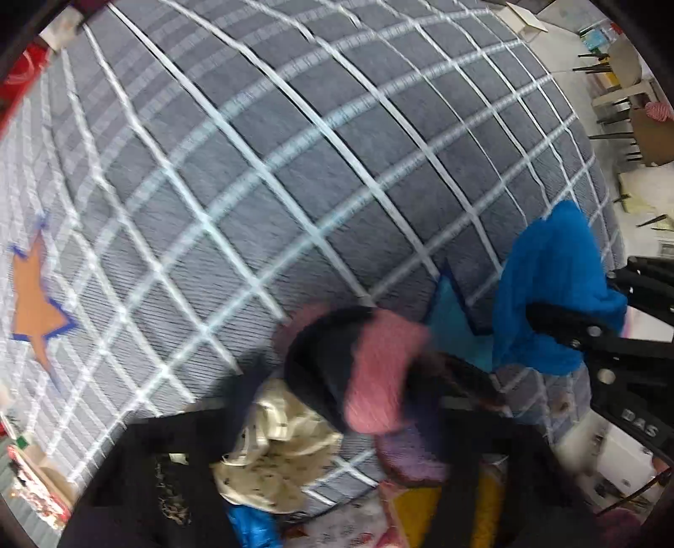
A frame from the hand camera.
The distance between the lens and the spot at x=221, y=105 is 4.6 inches.
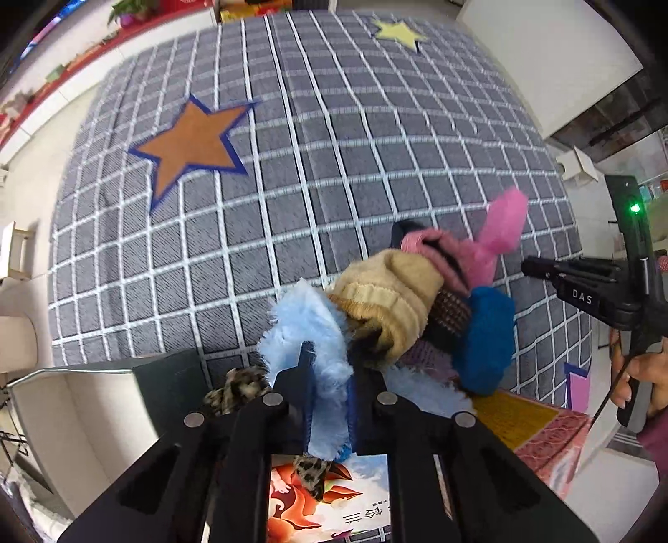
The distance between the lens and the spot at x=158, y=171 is 8.5 inches.
